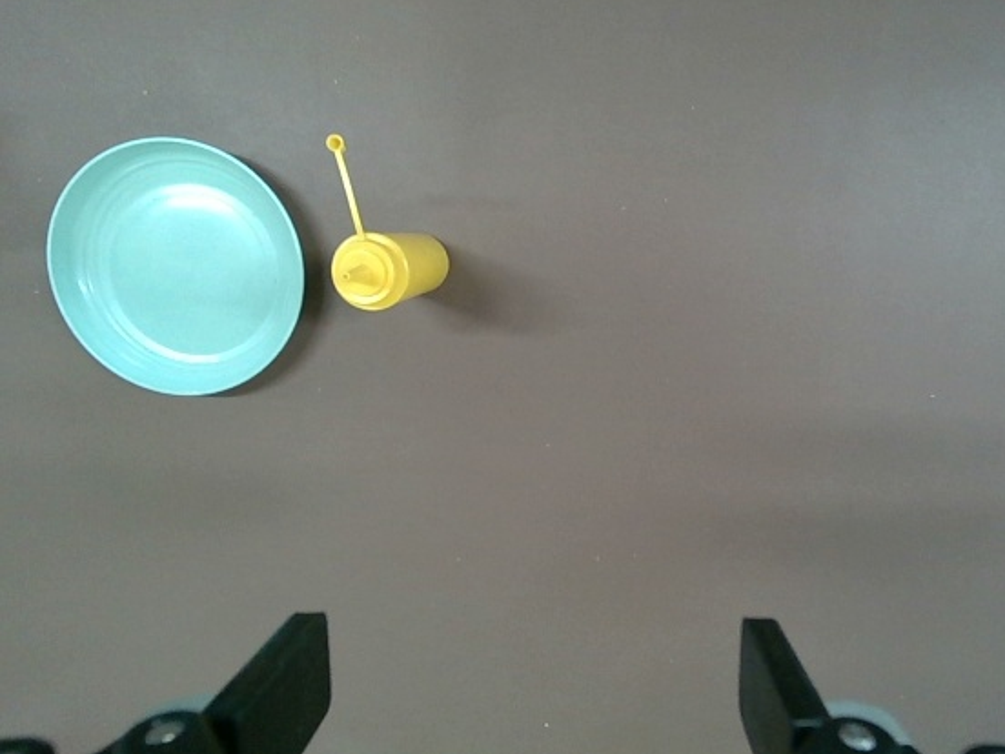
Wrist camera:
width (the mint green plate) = 198 millimetres
